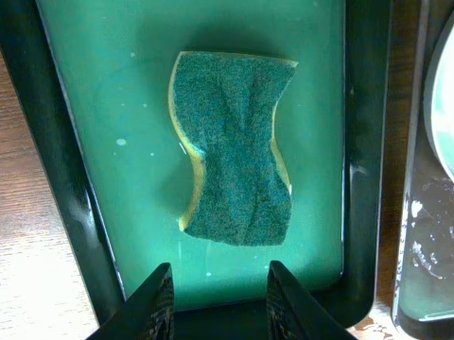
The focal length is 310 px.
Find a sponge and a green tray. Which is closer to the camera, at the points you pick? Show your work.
Sponge: pixel (227, 85), depth: about 16.7 cm
Green tray: pixel (235, 320), depth: about 23.7 cm
Compare the depths: 16.7 < 23.7
Closer to the camera: sponge
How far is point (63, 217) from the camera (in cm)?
17.6
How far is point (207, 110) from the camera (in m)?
0.170
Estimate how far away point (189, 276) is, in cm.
23.9
